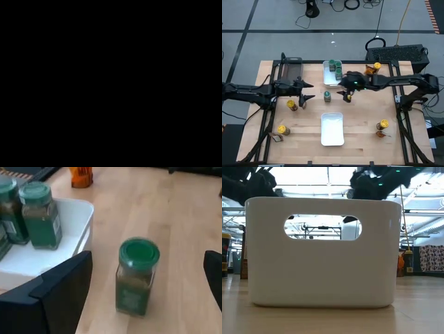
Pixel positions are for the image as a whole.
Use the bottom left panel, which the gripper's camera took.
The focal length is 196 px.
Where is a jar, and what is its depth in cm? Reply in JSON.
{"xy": [137, 276], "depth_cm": 20.6}
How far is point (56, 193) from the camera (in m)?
0.49
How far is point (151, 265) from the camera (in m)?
0.20
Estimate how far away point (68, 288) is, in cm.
7.5
